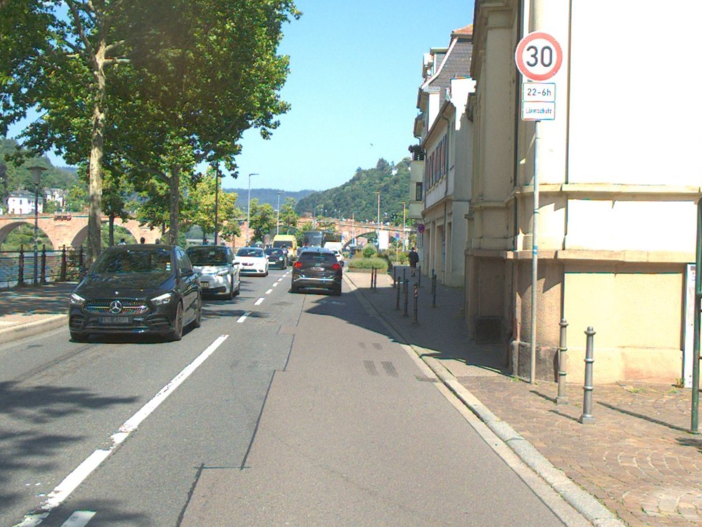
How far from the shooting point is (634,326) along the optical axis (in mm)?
11742

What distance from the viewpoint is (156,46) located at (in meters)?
29.8

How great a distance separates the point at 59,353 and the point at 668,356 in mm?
8455

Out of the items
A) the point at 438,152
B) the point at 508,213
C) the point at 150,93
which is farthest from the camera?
the point at 438,152

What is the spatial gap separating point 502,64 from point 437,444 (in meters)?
9.85

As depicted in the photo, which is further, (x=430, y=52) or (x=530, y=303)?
(x=430, y=52)

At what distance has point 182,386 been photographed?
34.3 ft

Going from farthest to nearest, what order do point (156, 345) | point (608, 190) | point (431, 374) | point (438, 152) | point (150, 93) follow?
point (438, 152), point (150, 93), point (156, 345), point (431, 374), point (608, 190)

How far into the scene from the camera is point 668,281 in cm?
1170

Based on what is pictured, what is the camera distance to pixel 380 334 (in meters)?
18.4

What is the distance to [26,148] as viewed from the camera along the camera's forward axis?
34976mm

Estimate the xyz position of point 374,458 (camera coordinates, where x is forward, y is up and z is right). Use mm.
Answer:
(7201, -1418, 178)

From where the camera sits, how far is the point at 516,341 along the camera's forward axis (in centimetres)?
1227

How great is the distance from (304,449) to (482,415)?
2670mm

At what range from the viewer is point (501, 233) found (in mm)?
16453

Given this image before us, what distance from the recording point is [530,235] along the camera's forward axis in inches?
480

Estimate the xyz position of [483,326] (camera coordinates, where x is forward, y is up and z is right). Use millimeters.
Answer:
(16340, -1036, 2295)

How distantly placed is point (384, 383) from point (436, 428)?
3.04 m

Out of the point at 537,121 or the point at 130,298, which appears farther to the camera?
the point at 130,298

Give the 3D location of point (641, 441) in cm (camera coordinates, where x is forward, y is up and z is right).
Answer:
(824, -148, 253)

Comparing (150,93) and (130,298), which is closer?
(130,298)

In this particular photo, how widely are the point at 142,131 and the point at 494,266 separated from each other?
2233cm

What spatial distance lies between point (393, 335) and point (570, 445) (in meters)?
10.7
